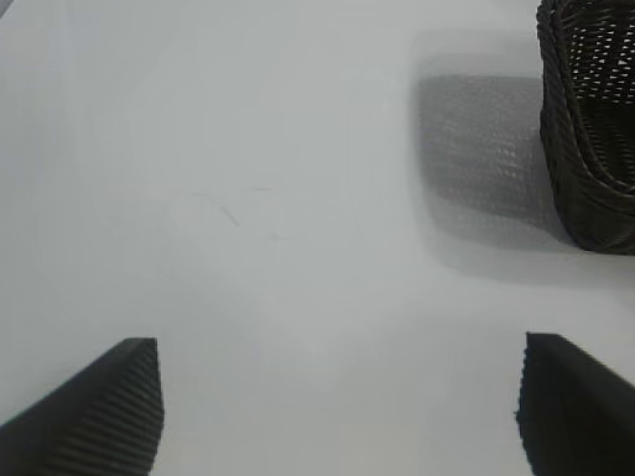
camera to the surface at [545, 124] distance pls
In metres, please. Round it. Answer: Approximately 0.46 metres.
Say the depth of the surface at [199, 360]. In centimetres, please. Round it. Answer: Approximately 37 centimetres.
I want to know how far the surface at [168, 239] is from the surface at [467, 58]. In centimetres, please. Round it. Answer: Approximately 30 centimetres.
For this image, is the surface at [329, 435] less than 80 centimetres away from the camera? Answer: Yes.
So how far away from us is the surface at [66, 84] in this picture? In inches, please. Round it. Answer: Approximately 20 inches.
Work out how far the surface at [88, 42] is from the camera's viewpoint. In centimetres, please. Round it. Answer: Approximately 55 centimetres.
